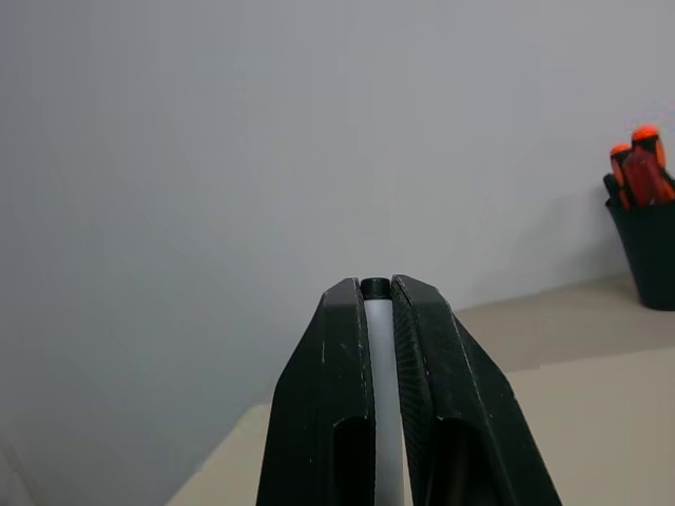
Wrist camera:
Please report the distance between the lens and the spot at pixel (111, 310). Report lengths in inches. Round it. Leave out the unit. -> 33
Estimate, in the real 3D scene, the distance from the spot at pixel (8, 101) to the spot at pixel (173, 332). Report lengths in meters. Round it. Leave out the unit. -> 0.54
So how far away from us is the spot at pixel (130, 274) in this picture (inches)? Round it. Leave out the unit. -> 32
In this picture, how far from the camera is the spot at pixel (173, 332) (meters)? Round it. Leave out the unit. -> 0.81
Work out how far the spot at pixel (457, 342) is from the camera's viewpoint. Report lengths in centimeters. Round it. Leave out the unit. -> 7
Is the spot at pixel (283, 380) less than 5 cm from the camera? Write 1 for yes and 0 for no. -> 0
